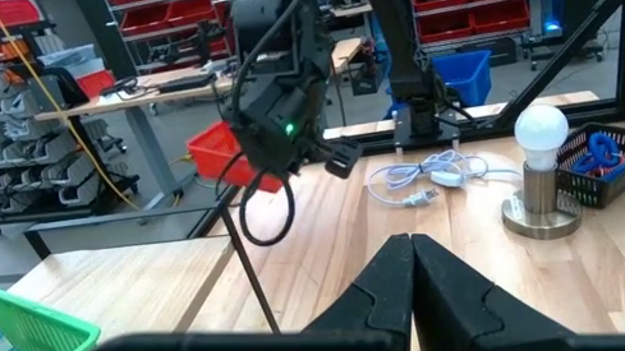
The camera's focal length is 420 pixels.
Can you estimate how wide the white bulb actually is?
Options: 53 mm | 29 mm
53 mm
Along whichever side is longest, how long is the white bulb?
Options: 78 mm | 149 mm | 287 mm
78 mm
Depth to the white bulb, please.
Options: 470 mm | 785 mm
470 mm
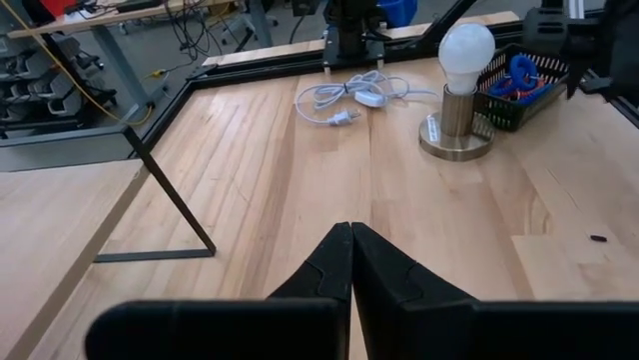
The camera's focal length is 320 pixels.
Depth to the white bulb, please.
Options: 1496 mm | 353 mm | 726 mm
353 mm
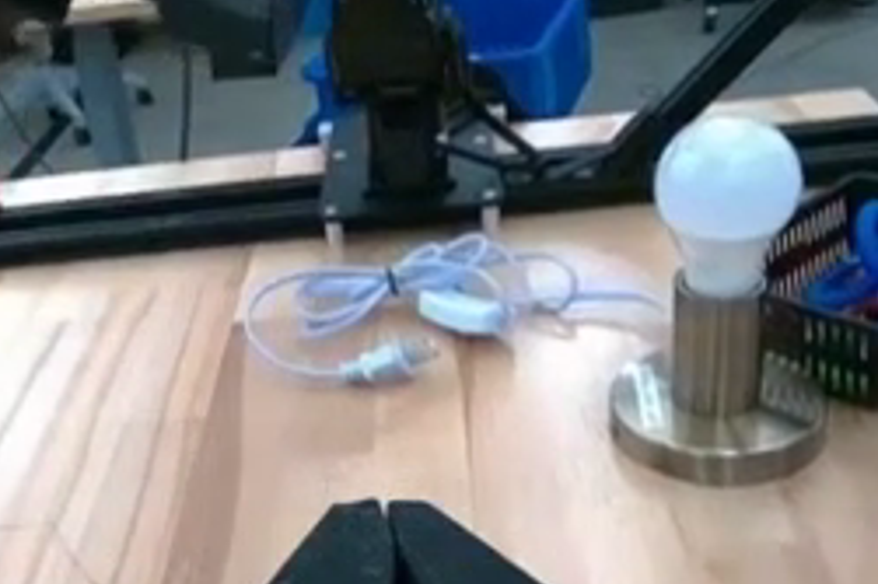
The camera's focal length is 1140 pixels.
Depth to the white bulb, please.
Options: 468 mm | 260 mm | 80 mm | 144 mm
468 mm
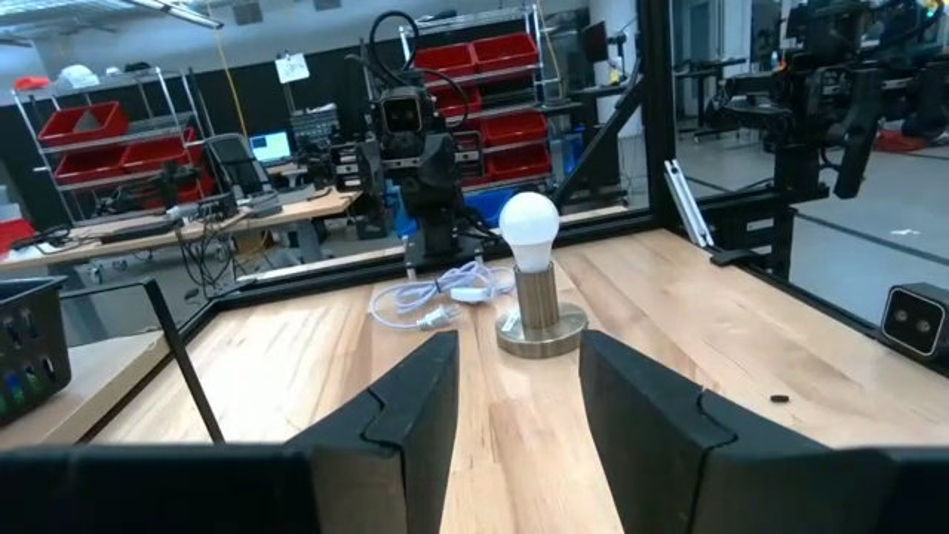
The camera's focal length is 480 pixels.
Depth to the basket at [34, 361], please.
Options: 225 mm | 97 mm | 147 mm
225 mm
